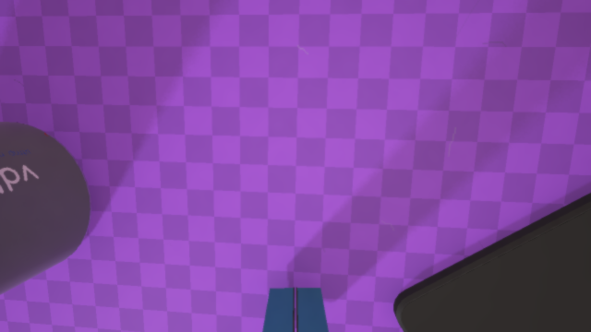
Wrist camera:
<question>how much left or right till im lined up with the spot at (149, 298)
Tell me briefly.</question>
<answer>7.5 centimetres left to line up with the spot at (149, 298).</answer>
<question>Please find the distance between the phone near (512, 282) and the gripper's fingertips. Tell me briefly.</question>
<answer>About 9.6 centimetres from the phone near (512, 282).</answer>
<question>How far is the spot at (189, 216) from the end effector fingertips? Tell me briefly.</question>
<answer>6.6 centimetres in a straight line.</answer>
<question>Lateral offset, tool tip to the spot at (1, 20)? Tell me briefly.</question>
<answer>That's 13.6 centimetres left.</answer>
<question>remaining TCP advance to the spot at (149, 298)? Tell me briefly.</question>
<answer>Approx. 1.1 centimetres.</answer>
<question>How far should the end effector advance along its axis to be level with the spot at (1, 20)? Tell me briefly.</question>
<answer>0.7 centimetres more.</answer>
